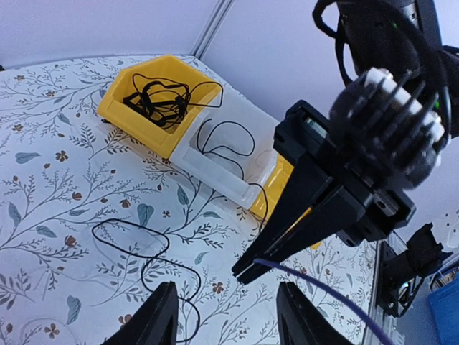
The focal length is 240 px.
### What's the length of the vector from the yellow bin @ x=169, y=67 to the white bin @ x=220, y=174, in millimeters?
Roughly 219mm

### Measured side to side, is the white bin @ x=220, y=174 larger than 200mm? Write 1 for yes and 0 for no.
0

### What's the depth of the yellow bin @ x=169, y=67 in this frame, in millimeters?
Roughly 389mm

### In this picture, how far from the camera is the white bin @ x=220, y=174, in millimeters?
Roughly 305mm

